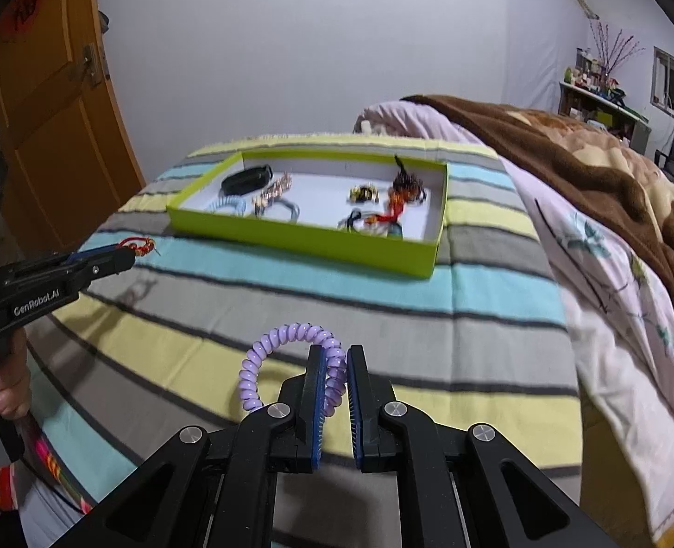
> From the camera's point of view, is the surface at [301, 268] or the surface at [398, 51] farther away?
The surface at [398, 51].
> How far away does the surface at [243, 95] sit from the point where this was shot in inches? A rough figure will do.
43 in.
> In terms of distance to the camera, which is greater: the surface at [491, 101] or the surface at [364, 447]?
The surface at [491, 101].
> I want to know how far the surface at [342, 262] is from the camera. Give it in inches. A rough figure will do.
9 in.
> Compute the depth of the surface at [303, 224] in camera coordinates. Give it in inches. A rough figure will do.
8 in.
